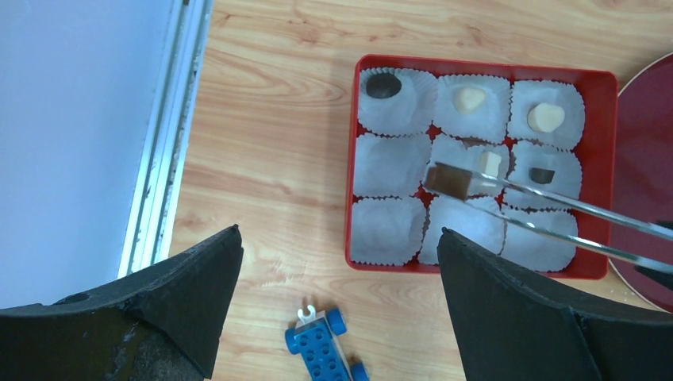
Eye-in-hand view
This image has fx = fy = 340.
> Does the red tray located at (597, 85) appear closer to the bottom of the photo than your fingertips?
No.
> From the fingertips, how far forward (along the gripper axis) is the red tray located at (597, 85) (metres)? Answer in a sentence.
For the fingertips to be even with the red tray located at (597, 85), the arm must advance 0.218 m.
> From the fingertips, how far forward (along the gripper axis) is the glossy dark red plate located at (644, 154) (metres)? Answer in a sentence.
For the fingertips to be even with the glossy dark red plate located at (644, 154), the arm must advance 0.193 m.
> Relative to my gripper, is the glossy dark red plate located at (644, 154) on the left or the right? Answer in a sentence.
Aligning the TCP with the glossy dark red plate located at (644, 154) requires a shift to the right.
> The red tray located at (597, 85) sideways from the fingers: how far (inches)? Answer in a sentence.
Lining my fingers up with the red tray located at (597, 85) takes a sideways move of 10.1 in right.
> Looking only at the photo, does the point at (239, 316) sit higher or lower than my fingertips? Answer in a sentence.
In the photo, the point at (239, 316) appears lower than the fingertips.
